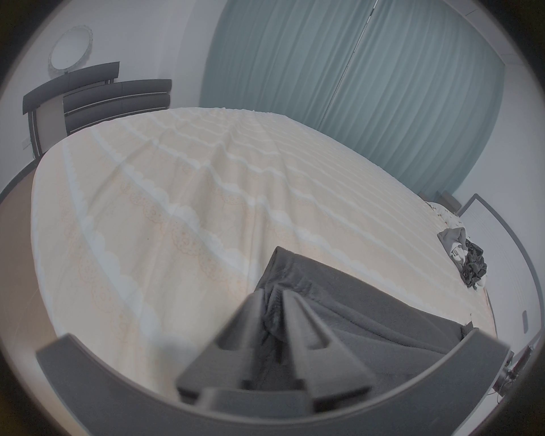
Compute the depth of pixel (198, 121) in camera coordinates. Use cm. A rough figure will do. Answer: 33 cm
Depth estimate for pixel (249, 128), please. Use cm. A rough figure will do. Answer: 40 cm
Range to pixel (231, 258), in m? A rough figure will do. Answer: 0.11 m
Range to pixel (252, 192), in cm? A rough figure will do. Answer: 18 cm
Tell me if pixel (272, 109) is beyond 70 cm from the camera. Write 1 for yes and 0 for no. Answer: 1
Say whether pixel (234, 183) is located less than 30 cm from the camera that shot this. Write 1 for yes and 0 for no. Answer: 1
